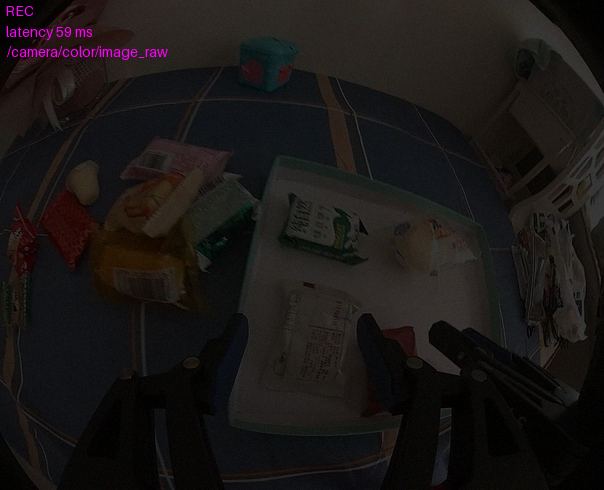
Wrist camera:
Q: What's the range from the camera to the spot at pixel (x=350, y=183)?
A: 0.230 m.
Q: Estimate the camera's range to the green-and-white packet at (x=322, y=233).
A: 0.187 m.
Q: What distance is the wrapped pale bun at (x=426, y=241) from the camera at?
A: 0.189 m.
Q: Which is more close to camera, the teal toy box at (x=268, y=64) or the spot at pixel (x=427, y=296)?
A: The spot at pixel (x=427, y=296).
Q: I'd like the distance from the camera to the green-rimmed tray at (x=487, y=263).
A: 0.237 m.
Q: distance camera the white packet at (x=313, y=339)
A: 0.161 m.
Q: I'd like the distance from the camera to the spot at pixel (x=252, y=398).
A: 0.150 m.
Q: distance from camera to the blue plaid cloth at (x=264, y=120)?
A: 0.264 m.
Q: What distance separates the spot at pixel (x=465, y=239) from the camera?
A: 0.271 m.
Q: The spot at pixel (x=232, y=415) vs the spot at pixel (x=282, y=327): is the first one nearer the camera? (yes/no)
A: Yes.
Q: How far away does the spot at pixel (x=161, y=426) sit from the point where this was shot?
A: 0.121 m.
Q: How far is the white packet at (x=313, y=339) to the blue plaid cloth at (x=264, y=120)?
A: 0.268 m.
